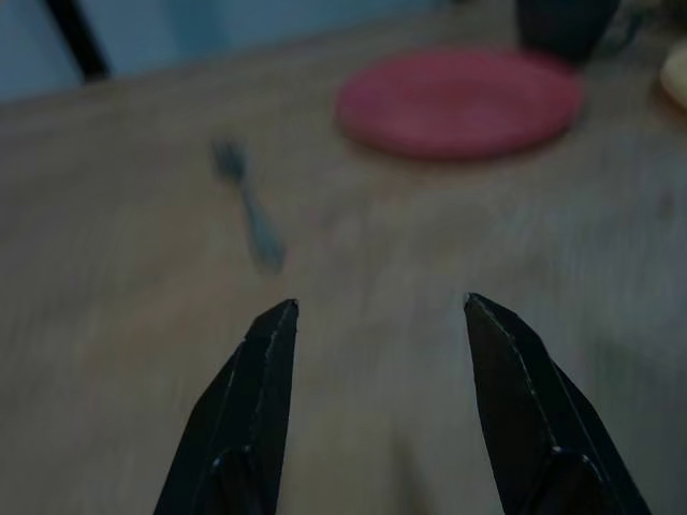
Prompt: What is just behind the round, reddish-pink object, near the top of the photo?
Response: A dark cup or mug

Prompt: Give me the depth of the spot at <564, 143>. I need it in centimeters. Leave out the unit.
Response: 34.8

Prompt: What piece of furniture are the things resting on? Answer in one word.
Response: Table

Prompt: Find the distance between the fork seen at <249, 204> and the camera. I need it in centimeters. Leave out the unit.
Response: 29.9

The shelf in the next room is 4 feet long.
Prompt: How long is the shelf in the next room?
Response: 4 feet

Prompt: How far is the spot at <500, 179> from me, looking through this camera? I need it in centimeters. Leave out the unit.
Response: 31.0

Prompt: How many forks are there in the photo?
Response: There is one fork.

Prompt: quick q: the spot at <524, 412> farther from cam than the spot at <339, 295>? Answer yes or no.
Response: no

